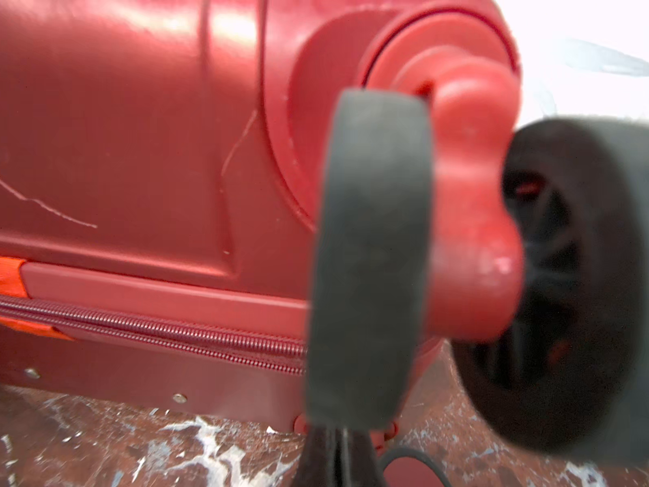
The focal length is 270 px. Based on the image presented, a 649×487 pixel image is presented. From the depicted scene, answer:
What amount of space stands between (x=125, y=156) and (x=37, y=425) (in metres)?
0.240

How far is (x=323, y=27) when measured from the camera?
6.3 cm

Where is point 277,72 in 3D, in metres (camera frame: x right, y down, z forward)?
(-0.011, -0.037, 0.064)

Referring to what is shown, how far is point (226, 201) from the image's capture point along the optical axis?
3.21 inches

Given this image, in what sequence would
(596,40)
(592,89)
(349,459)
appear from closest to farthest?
(349,459) → (596,40) → (592,89)

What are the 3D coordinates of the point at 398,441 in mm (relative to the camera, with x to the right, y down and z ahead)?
(57, 141, 206)

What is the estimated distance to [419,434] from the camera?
8.27 inches

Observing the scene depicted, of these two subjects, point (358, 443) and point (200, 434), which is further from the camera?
point (200, 434)

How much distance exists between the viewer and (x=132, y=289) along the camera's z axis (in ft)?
0.358

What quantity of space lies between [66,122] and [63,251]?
0.163 feet

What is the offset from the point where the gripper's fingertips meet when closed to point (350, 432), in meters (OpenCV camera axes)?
(0.001, -0.010, -0.031)

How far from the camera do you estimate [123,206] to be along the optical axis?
0.090 meters

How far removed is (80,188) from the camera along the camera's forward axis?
0.089m

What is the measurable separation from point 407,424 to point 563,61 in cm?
49.5

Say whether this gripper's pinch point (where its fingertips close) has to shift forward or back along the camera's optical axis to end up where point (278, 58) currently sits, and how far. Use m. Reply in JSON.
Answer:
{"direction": "back", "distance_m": 0.031}

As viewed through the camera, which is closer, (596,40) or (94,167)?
(94,167)

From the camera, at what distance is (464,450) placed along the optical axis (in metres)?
0.203

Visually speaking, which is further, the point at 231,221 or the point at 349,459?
the point at 231,221

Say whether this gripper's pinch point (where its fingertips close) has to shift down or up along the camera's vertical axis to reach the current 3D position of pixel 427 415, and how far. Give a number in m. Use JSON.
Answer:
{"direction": "down", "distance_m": 0.081}

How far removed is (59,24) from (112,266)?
7.0 centimetres

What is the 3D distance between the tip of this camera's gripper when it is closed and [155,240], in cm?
8.1

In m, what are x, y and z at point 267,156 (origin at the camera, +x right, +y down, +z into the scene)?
(-0.015, -0.021, 0.073)

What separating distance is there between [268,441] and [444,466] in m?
0.130

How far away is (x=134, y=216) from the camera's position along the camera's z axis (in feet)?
0.299

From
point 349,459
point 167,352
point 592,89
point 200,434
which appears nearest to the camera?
point 349,459

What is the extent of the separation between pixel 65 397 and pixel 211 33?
278 mm

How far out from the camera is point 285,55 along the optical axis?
6.3cm
